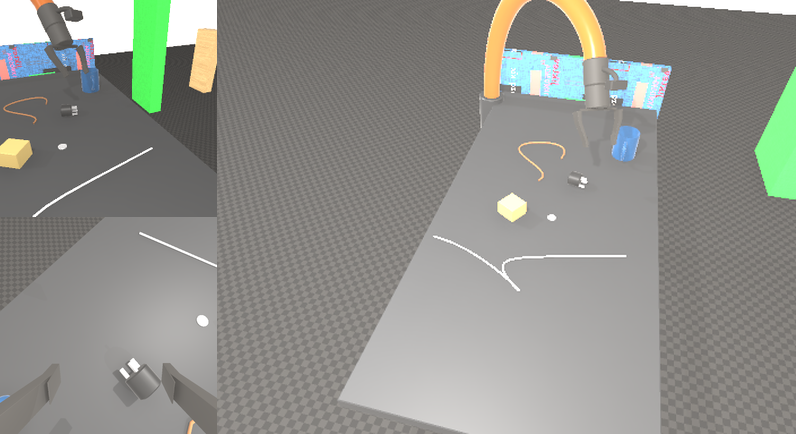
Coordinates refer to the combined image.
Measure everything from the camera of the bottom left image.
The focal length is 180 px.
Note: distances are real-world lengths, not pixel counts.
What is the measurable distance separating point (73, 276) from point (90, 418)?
22.7 centimetres

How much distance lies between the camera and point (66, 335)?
0.27 metres

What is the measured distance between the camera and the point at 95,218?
141.5cm

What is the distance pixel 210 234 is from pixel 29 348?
1.454ft

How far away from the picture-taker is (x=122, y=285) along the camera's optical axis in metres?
0.32

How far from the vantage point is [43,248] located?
1251mm

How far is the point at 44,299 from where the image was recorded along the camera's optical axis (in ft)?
0.94

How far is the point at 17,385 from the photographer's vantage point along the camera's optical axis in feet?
0.79

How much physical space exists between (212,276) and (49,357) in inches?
13.57

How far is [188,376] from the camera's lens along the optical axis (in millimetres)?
279

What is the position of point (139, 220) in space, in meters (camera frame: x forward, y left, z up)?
(0.377, -0.067, 0.226)

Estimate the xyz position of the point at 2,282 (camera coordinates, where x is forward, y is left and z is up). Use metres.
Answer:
(1.123, 0.669, 0.273)

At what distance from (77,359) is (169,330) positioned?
0.16 m

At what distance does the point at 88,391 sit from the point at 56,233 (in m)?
1.36

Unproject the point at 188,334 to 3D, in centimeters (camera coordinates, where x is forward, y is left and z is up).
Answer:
(30.3, -13.8, -1.6)

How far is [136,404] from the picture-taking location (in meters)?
0.25

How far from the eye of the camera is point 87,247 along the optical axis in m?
0.33
